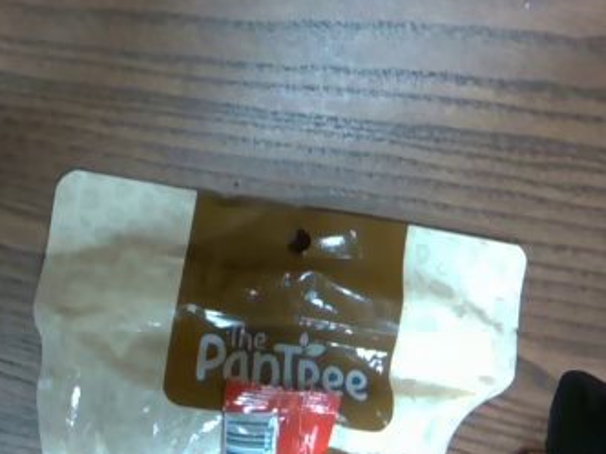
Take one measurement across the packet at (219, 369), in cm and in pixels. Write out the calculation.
Real size ~ 13.9 cm
Opposite edges: (42, 341), (471, 409)
Apparent size = sqrt((471 - 42)**2 + (409 - 341)**2) = 434 px
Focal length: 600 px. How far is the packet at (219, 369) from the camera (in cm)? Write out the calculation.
Distance = focal length * real size / apparent size = 600 * 13.9 / 434 = 19.2 cm
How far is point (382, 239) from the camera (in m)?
0.190
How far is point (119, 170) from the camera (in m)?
0.187
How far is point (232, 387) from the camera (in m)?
0.174
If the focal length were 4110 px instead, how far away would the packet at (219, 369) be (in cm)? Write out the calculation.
Distance = focal length * real size / apparent size = 4110 * 13.9 / 434 = 131.6 cm
